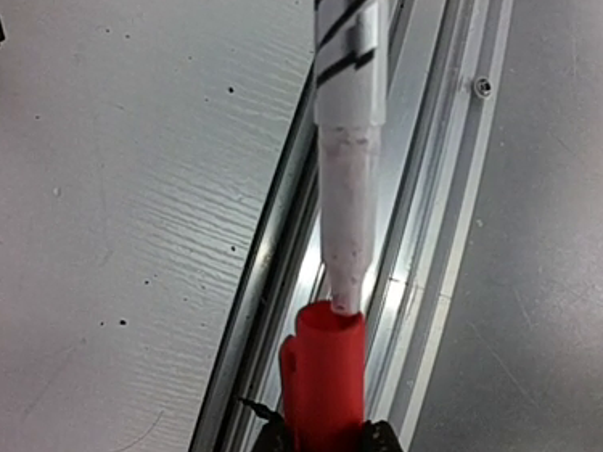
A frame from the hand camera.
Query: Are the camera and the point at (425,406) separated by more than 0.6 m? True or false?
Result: False
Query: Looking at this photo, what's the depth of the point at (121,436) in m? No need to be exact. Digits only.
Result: 0.23
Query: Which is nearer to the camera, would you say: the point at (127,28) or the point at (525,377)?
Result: point at (127,28)
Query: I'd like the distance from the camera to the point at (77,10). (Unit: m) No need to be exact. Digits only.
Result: 0.23
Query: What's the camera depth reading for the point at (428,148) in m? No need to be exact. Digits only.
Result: 0.29
